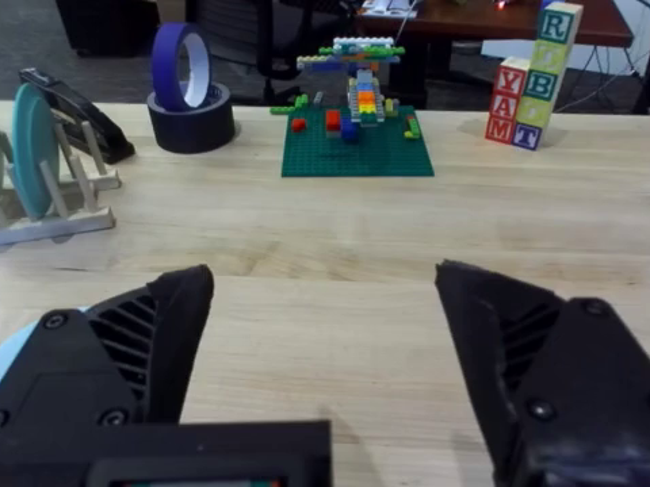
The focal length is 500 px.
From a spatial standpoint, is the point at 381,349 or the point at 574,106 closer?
the point at 381,349

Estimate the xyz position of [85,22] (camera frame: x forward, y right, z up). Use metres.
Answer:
(3.011, -1.470, 1.364)

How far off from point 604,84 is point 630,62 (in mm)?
151

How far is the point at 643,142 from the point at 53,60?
348.7 cm

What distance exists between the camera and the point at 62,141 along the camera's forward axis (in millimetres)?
466

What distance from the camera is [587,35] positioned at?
1181 millimetres

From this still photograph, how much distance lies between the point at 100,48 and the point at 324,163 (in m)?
3.168

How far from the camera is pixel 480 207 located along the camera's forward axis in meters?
0.476

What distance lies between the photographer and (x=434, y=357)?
34.4 cm

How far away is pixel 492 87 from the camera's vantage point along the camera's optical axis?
2.603 metres

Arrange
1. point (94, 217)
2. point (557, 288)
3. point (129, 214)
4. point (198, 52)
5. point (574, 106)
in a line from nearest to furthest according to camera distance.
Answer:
point (557, 288) < point (94, 217) < point (129, 214) < point (198, 52) < point (574, 106)

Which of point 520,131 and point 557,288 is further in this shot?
point 520,131

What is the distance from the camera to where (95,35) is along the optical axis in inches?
120.64

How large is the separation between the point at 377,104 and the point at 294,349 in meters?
0.268

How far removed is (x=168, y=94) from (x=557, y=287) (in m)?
0.408

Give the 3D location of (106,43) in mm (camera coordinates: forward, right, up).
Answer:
(3088, -1377, 1260)

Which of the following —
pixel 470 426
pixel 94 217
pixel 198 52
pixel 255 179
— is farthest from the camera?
pixel 198 52

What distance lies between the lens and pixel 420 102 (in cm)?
149.8

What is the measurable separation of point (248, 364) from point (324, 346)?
54mm

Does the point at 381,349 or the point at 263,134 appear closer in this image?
the point at 381,349

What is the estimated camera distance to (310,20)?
1904 mm

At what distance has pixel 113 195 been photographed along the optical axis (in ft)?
1.624

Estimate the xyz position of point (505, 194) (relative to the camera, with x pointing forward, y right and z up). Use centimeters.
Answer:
(49.3, 18.0, 4.9)
